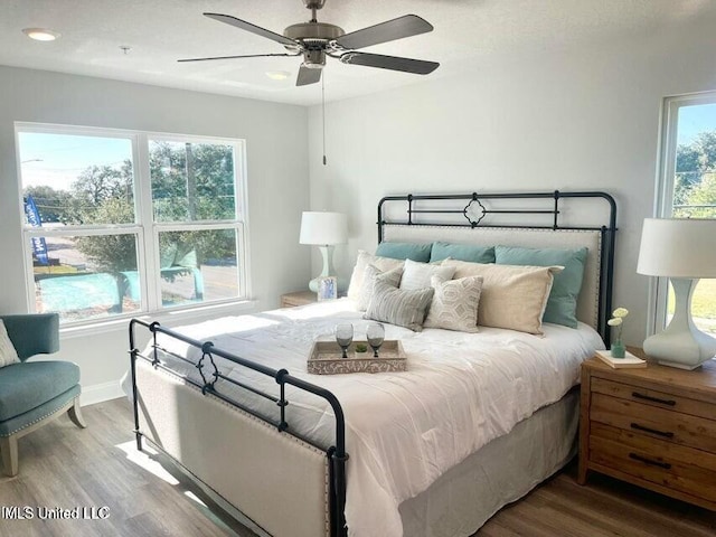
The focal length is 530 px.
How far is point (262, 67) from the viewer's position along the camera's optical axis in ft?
12.3

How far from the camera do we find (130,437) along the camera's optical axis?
3514mm

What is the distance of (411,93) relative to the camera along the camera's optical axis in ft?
14.4

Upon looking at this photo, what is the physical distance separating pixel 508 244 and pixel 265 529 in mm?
2449

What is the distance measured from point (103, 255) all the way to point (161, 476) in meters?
1.99

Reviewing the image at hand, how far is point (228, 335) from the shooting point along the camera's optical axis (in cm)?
303

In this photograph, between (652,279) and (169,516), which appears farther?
(652,279)

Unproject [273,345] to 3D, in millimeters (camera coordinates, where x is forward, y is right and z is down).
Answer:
(2828, -449, 407)

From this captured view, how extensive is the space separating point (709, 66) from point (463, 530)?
2736 mm

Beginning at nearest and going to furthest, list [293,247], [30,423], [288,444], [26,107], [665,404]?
[288,444], [665,404], [30,423], [26,107], [293,247]

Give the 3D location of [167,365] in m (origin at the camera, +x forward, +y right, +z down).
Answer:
(2.99, -1.07, 0.54)

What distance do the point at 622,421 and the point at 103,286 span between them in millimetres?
3780

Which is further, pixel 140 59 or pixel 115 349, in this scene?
pixel 115 349

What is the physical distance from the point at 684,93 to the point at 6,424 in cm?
425

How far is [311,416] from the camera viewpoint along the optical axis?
6.77 ft

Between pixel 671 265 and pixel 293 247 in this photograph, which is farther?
pixel 293 247

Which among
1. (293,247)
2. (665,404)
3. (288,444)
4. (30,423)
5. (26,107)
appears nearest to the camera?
(288,444)

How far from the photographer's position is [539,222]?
367 centimetres

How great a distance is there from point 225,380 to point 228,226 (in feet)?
8.77

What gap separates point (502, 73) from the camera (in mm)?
3762

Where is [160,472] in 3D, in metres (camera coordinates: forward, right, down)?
(3.05, -1.13, 1.17)

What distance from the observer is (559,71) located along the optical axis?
3.46 meters

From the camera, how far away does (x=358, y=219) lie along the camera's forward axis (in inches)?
197
